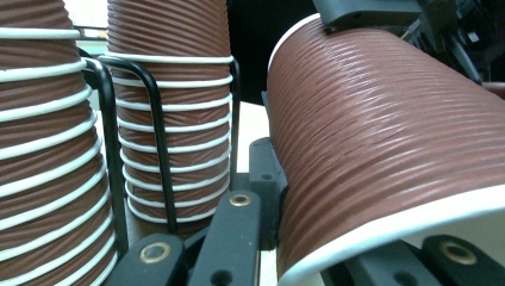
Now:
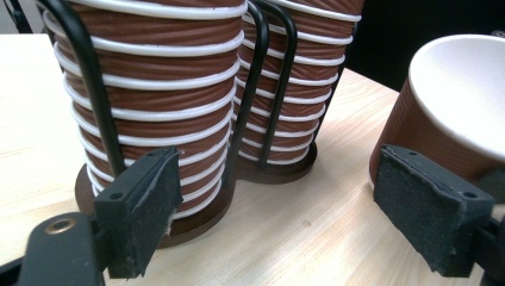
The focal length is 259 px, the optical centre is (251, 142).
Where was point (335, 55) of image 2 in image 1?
[217, 95]
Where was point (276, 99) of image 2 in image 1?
[159, 152]
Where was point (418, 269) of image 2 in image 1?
out of view
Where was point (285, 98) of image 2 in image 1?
[170, 149]
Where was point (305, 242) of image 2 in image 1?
out of view
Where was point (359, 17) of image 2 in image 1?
[230, 57]
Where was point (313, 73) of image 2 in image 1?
[195, 118]
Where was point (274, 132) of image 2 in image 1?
[172, 188]
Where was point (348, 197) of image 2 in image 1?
hidden
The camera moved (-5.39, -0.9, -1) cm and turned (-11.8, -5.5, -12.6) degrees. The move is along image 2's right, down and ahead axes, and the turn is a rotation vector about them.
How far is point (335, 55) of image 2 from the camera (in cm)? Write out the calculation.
Same point in image 1: (217, 95)
Lens distortion: small
Corrected for the turn = (217, 95) rotated by (11.8, 5.5, 12.6) degrees = (258, 34)
Shift in x = 258 - 335 = -77 px
Pixels from centre = 258 - 251 = 7 px
Depth = (focal length · move right - pixels from centre · move ahead) / shift = (259 · (-5.39) - 7 · (-1)) / (-77) = (-1396.01 - (-7)) / (-77) = -1389.01 / (-77) = 18.0 cm
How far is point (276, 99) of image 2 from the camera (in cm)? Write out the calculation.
Same point in image 1: (159, 152)
Lens distortion: small
Corrected for the turn = (159, 152) rotated by (11.8, 5.5, 12.6) degrees = (190, 82)
Shift in x = 190 - 276 = -86 px
Pixels from centre = 190 - 251 = -61 px
Depth = (focal length · move right - pixels from centre · move ahead) / shift = (259 · (-5.39) - (-61) · (-1)) / (-86) = (-1396.01 - 61) / (-86) = -1457.01 / (-86) = 16.9 cm
